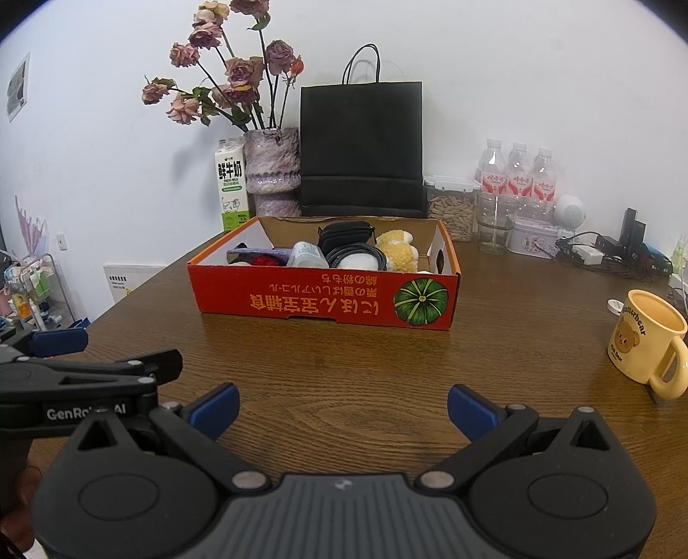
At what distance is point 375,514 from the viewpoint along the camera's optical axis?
0.153ft

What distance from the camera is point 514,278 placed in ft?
1.577

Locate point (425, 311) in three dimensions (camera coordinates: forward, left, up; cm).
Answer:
(34.8, -8.9, -0.1)

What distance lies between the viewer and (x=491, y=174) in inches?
23.15

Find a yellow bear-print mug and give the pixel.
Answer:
(645, 340)

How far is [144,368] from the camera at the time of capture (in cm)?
13.6

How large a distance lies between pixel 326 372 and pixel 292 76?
0.489m

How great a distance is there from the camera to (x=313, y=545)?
0.039 m

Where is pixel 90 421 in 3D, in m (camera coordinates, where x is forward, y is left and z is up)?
(0.064, 0.071, -0.031)

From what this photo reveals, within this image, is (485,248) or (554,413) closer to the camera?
(554,413)

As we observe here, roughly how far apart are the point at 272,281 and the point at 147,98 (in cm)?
59.7

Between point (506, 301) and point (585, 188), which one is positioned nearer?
point (506, 301)

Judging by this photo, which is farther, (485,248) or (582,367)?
(485,248)

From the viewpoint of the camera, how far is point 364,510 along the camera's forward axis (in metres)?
0.048

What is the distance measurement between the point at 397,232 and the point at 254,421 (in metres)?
0.346

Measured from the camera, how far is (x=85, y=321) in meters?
1.298

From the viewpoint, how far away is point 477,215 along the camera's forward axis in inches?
23.37

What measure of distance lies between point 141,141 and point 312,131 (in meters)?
0.654
